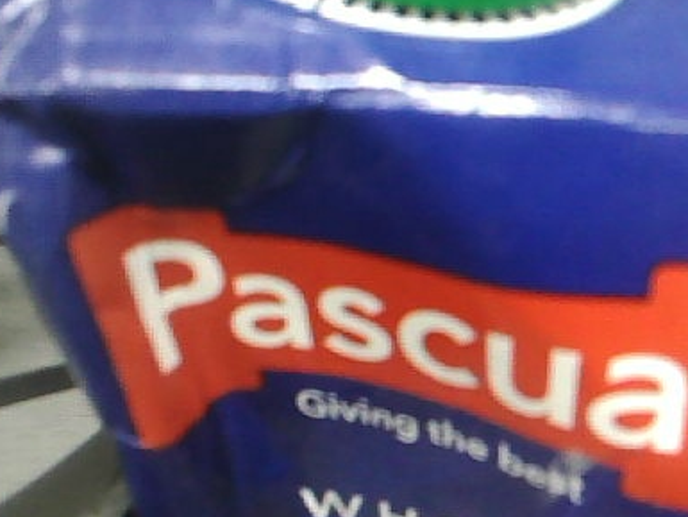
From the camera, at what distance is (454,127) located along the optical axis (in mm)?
51

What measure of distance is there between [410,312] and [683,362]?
0.061ft

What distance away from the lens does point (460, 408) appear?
2.55 inches

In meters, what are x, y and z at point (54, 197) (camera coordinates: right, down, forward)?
(-0.018, -0.004, 0.059)

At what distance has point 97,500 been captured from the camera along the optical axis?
86mm

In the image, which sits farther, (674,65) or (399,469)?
(399,469)

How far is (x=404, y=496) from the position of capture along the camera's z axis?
0.241ft

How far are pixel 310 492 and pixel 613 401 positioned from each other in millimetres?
28

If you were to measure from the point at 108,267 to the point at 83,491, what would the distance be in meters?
0.034

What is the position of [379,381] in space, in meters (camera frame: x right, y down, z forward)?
(0.003, 0.009, 0.065)

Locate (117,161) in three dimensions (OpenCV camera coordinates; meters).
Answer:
(-0.014, -0.006, 0.057)

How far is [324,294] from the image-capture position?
61 millimetres

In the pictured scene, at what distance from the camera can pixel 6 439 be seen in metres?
0.354

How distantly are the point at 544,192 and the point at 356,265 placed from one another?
0.045 feet

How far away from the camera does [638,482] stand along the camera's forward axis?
65 millimetres

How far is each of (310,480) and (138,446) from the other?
1.4cm

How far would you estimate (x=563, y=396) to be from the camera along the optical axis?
0.061 metres

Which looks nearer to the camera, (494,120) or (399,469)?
(494,120)

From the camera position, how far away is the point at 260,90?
0.052 metres

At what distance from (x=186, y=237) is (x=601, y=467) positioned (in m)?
0.035
